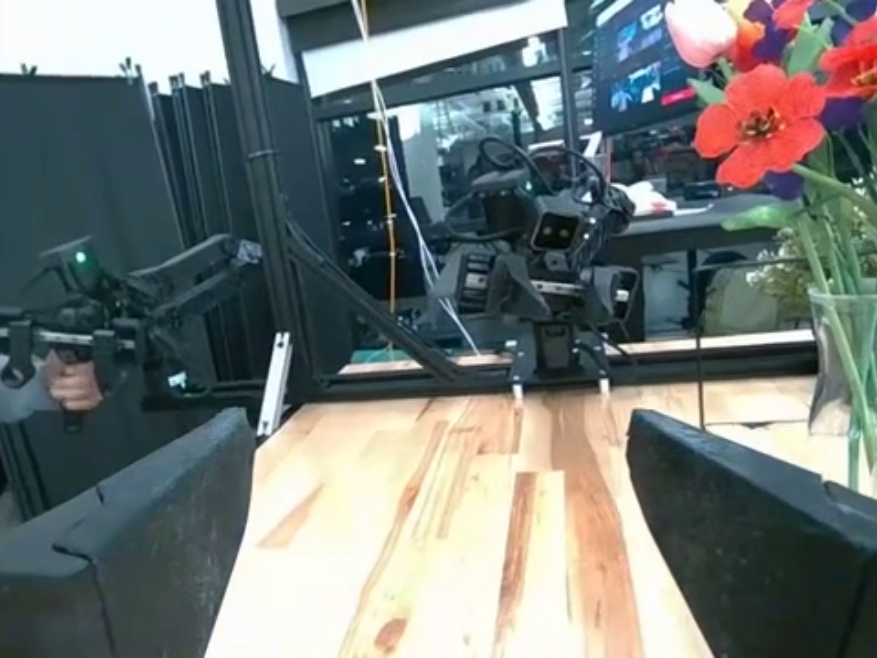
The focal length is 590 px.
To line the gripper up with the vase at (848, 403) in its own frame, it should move 23.2 cm to the right and 9.2 cm down.
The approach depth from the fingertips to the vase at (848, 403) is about 18.5 cm.
